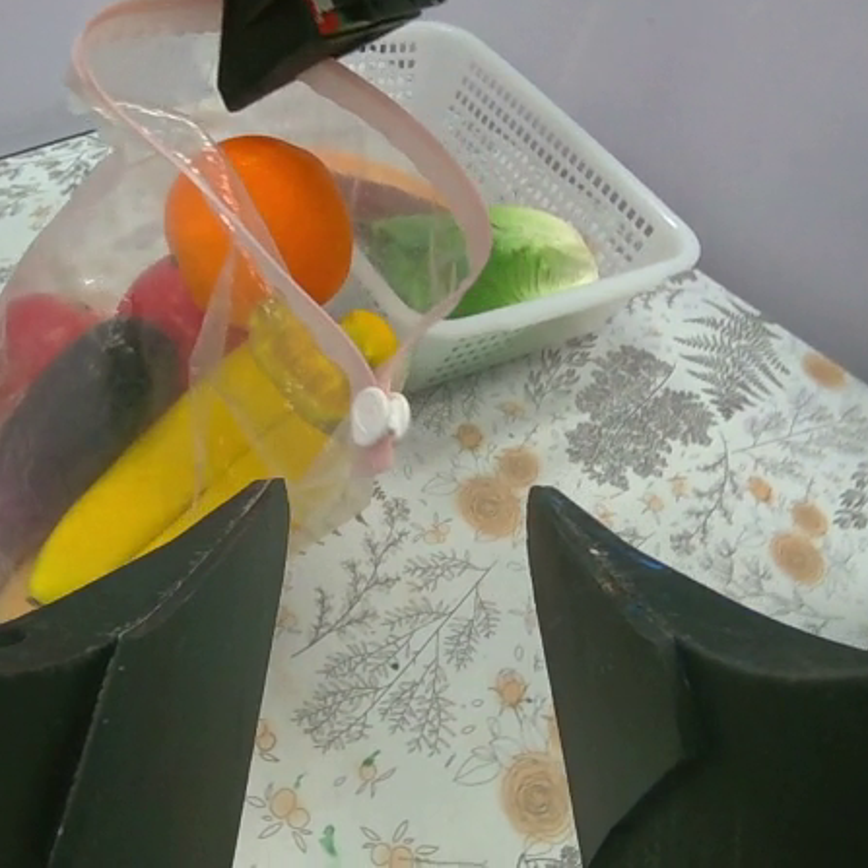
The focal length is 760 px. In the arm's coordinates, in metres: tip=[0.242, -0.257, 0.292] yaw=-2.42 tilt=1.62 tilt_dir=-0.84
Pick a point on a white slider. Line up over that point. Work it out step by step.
White slider: at (373, 416)
Spot straight below the gripper: (277, 843)
Error right in the picture ≈ -0.002 m
Error up in the picture ≈ 0.049 m
Picture right, in the arm's axes = (cos(yaw), sin(yaw)) = (cos(-2.42), sin(-2.42)) = (-0.751, -0.661)
Picture up, in the arm's axes = (-sin(yaw), cos(yaw)) = (0.661, -0.751)
Move = error right × picture right + error up × picture up = -0.002 × (-0.751, -0.661) + 0.049 × (0.661, -0.751) = (0.034, -0.035) m
Goal = tip + move = (0.242, -0.257) + (0.034, -0.035) = (0.276, -0.292) m
Length of the move = √(0.034² + (-0.035)²) = 0.049 m
Lined up to begin with (within 0.02 m)? 0.049 ≥ 0.02, so no
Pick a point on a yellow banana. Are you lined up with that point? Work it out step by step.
Yellow banana: at (158, 490)
Spot straight below the gripper: (277, 843)
Error right in the picture ≈ -0.068 m
Error up in the picture ≈ 0.083 m
Picture right, in the arm's axes = (cos(yaw), sin(yaw)) = (cos(-2.42), sin(-2.42)) = (-0.751, -0.661)
Picture up, in the arm's axes = (-sin(yaw), cos(yaw)) = (0.661, -0.751)
Move = error right × picture right + error up × picture up = -0.068 × (-0.751, -0.661) + 0.083 × (0.661, -0.751) = (0.106, -0.017) m
Goal = tip + move = (0.242, -0.257) + (0.106, -0.017) = (0.348, -0.274) m
Length of the move = √(0.106² + (-0.017)²) = 0.107 m
Lined up (within 0.02 m)? 0.107 ≥ 0.02, so no
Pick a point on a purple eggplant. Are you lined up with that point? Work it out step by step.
Purple eggplant: at (61, 445)
Spot straight below the gripper: (277, 843)
Error right in the picture ≈ -0.109 m
Error up in the picture ≈ 0.100 m
Picture right, in the arm's axes = (cos(yaw), sin(yaw)) = (cos(-2.42), sin(-2.42)) = (-0.751, -0.661)
Picture up, in the arm's axes = (-sin(yaw), cos(yaw)) = (0.661, -0.751)
Move = error right × picture right + error up × picture up = -0.109 × (-0.751, -0.661) + 0.100 × (0.661, -0.751) = (0.148, -0.003) m
Goal = tip + move = (0.242, -0.257) + (0.148, -0.003) = (0.390, -0.260) m
Length of the move = √(0.148² + (-0.003)²) = 0.148 m
Lined up (within 0.02 m)? 0.148 ≥ 0.02, so no
